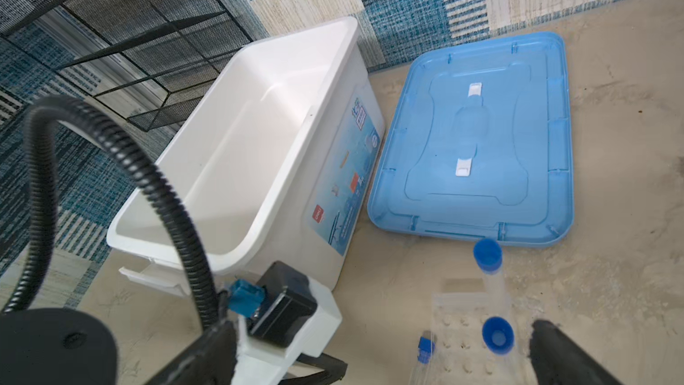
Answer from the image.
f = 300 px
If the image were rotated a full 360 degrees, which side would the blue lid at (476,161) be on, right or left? right
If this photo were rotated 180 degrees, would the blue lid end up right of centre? no
